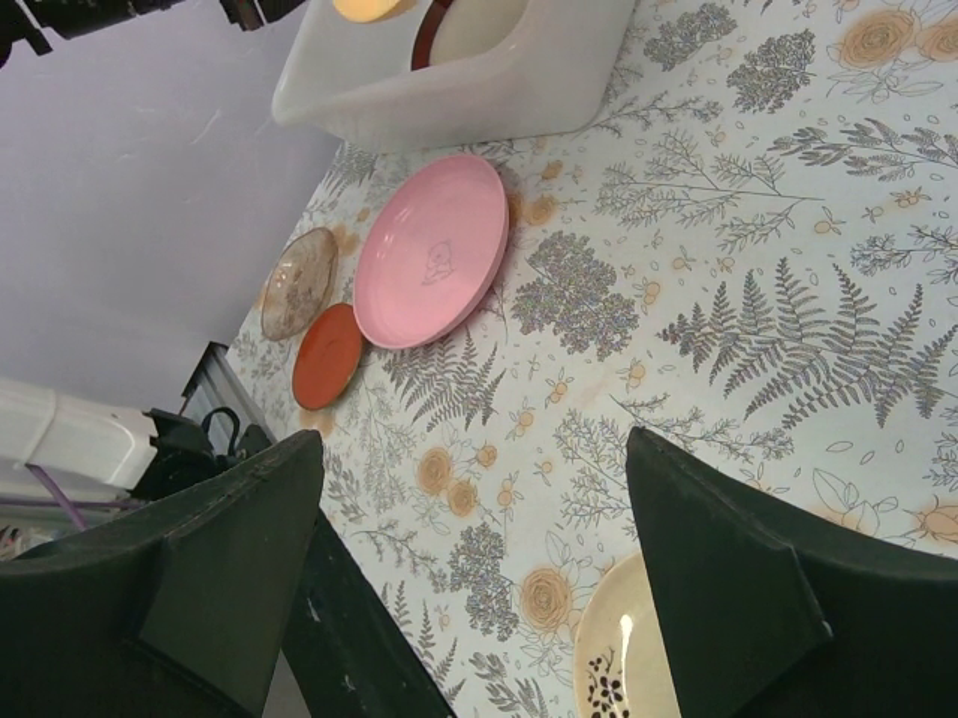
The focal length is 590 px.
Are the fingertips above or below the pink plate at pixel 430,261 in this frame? below
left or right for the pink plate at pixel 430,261 left
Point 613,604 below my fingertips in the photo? yes
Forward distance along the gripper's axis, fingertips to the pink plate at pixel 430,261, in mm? ~367 millimetres
